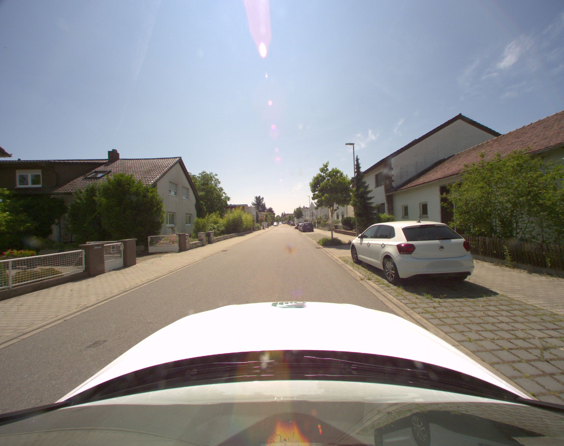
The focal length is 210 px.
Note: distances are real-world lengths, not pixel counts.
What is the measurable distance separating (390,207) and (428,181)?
542cm

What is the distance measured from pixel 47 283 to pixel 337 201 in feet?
44.0

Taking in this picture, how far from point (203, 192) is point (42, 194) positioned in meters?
17.1

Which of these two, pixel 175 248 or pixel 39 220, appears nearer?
pixel 175 248

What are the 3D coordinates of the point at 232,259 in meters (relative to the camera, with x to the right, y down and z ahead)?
(-2.33, 1.60, 9.14)

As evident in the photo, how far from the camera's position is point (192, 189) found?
2461 centimetres

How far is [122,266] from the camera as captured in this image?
803 centimetres

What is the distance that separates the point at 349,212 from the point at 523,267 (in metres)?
26.5

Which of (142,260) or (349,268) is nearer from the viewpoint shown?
(349,268)

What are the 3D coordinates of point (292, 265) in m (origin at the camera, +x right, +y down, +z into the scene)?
(0.21, 1.51, 7.38)

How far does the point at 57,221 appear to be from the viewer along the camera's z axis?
15.5 metres

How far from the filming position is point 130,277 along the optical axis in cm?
665

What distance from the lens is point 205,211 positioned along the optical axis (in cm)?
2691

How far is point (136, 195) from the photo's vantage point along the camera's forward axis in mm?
13020

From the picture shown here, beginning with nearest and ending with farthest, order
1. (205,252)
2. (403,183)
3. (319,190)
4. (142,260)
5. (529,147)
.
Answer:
(529,147), (142,260), (205,252), (319,190), (403,183)

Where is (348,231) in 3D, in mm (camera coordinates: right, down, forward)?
(6249, 988, 20992)

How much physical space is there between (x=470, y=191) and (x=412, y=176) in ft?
40.2

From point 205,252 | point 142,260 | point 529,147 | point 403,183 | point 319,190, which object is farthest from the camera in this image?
point 403,183

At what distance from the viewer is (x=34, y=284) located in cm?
611

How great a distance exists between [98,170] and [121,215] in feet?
32.0

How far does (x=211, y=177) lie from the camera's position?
117 feet

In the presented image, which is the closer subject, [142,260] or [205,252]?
[142,260]

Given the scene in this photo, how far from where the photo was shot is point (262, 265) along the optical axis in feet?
24.4
